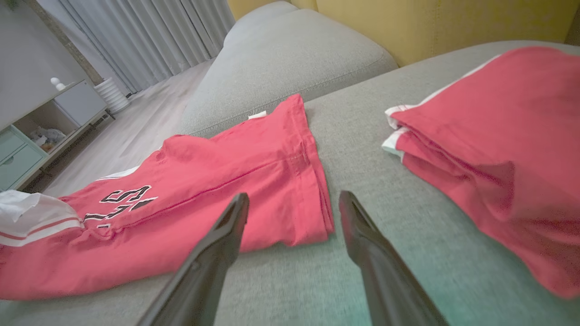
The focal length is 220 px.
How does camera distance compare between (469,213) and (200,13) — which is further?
(200,13)

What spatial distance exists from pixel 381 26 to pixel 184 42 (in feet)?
11.010

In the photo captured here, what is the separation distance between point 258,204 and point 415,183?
4.53 inches

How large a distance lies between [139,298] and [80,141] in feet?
10.314

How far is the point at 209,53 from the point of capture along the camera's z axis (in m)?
3.121

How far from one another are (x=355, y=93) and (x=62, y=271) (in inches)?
14.67

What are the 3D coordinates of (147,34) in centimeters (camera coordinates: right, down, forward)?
(-190.6, -195.2, 289.4)

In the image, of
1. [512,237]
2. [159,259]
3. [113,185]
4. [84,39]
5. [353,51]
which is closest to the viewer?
[512,237]

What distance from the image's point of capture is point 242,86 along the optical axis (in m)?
0.528

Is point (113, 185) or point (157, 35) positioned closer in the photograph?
point (113, 185)

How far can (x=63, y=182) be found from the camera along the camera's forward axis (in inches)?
64.38

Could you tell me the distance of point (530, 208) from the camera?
88mm

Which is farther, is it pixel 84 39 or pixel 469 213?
pixel 84 39

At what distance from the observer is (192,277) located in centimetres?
6.5

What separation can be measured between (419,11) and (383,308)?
518 mm

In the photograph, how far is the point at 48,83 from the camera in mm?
2193

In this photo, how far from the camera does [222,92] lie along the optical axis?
0.545 metres

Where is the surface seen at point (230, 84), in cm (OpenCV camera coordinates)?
(-15.1, -24.1, 55.8)

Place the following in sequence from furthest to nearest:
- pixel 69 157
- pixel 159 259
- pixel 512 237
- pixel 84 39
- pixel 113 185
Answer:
pixel 84 39 > pixel 69 157 > pixel 113 185 > pixel 159 259 > pixel 512 237

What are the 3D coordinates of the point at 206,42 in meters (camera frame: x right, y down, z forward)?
(-1.157, -1.909, 3.033)

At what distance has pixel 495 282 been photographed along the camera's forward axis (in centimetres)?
10.5

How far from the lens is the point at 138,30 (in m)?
2.844
